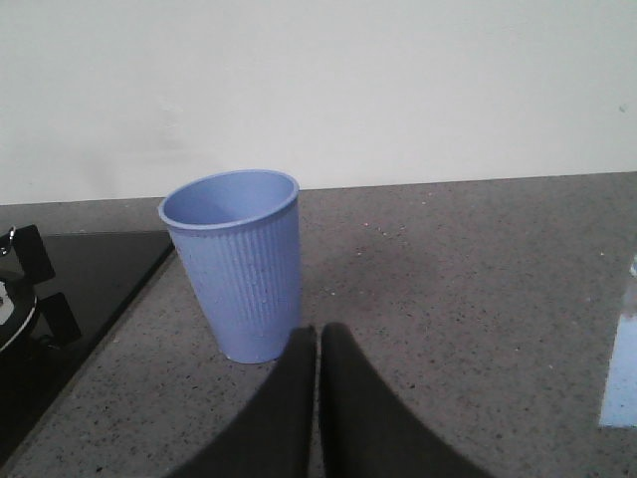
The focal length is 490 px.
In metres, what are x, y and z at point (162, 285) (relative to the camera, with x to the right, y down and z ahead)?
(-0.136, 0.048, 0.416)

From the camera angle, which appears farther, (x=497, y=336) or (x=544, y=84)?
(x=544, y=84)

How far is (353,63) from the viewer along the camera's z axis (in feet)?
1.609

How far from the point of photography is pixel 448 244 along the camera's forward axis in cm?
41.9

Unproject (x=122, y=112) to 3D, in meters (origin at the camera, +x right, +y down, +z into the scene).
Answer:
(-0.223, -0.131, 0.550)

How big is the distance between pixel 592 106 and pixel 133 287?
17.88 inches

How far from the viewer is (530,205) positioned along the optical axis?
462mm

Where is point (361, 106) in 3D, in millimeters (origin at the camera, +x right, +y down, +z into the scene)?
(41, -128, 509)

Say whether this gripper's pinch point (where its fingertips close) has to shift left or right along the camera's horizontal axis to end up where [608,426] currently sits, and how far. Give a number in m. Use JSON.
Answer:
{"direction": "right", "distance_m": 0.142}

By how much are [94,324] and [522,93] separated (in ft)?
1.418

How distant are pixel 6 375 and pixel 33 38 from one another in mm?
375

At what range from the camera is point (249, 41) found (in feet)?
1.640

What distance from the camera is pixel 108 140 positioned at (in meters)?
0.569

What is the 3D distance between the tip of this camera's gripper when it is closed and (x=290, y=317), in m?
0.194

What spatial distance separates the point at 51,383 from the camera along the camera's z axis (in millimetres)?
313

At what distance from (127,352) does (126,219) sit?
24.0cm

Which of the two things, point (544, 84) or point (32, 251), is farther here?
point (544, 84)

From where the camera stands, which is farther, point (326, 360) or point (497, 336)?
point (497, 336)

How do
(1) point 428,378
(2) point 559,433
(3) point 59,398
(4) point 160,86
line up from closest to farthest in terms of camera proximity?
(2) point 559,433 → (1) point 428,378 → (3) point 59,398 → (4) point 160,86

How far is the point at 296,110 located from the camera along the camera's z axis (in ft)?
1.709

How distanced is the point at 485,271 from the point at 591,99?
0.228 metres

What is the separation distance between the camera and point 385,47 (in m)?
0.479

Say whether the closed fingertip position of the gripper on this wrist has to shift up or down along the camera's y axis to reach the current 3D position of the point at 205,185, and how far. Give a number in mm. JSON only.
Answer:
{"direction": "up", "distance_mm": 60}

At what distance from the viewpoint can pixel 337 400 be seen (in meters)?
0.081

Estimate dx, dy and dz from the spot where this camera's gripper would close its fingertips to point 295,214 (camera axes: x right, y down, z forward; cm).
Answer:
(-1.7, -4.0, 16.6)

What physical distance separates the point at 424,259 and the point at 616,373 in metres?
0.161

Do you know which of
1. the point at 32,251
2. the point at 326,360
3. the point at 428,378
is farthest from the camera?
the point at 32,251
